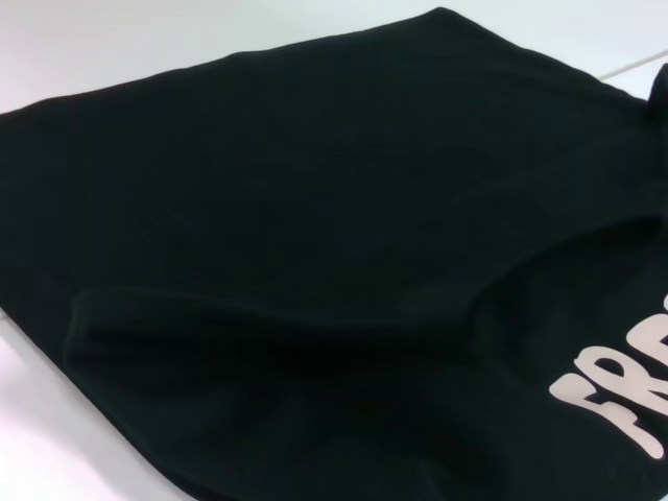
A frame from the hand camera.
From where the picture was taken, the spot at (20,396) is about 10.6 inches away.
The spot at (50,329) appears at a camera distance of 11.8 inches.
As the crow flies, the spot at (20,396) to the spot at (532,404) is 8.6 inches.
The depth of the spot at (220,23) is 24.0 inches.
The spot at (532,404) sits 10.9 inches from the camera.
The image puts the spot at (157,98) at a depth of 18.9 inches.
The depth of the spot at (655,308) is 13.3 inches.
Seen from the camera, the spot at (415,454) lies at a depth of 10.1 inches.
